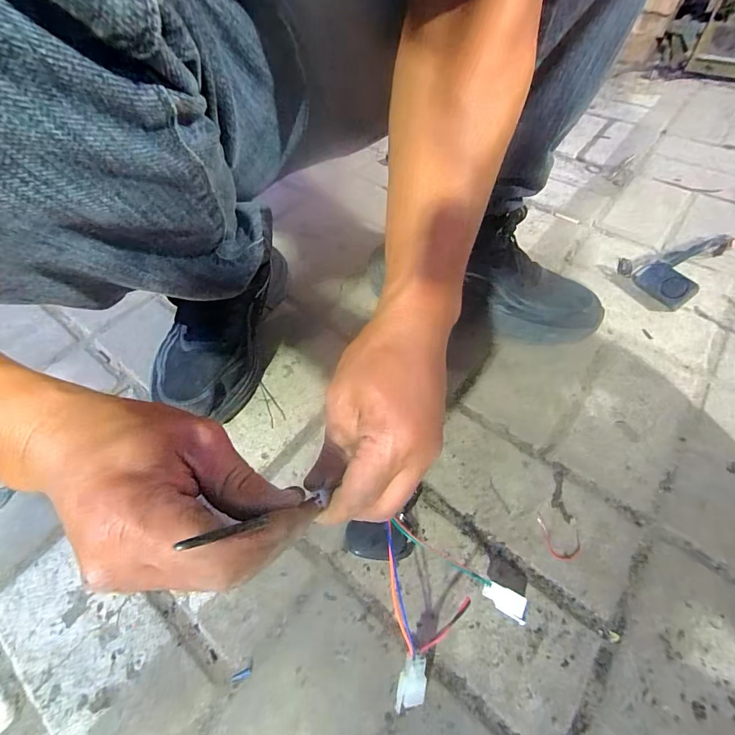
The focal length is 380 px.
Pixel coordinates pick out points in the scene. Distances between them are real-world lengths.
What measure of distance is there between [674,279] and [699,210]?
25.0 cm

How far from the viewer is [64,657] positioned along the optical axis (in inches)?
11.27

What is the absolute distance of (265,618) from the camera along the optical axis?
29.9 cm

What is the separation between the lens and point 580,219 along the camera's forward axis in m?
0.601

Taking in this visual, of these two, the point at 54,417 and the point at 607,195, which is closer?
the point at 54,417

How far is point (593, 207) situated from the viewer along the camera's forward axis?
0.621m

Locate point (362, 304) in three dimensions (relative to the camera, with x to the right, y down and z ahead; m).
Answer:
(-0.007, -0.082, 0.503)

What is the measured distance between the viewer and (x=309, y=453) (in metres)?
0.387

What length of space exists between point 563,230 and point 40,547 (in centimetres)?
73.4

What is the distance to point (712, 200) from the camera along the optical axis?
621 millimetres

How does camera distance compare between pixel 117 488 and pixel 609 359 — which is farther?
pixel 609 359

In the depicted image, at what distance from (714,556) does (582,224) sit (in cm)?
47.2

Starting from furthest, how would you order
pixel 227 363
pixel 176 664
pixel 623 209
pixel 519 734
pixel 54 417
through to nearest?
pixel 623 209 → pixel 227 363 → pixel 176 664 → pixel 519 734 → pixel 54 417

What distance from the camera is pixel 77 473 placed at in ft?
0.494

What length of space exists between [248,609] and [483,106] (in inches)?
15.36

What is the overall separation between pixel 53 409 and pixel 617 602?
0.394 meters

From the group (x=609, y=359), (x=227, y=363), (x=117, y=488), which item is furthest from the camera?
(x=609, y=359)

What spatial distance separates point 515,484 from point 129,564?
31.8 centimetres

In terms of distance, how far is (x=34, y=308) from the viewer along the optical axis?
500mm

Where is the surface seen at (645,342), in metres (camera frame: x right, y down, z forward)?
(0.332, -0.030, 0.457)

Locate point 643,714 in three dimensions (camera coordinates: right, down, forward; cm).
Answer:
(18.6, 23.5, 25.8)

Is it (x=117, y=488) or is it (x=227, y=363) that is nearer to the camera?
(x=117, y=488)

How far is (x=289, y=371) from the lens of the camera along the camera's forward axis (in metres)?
0.438
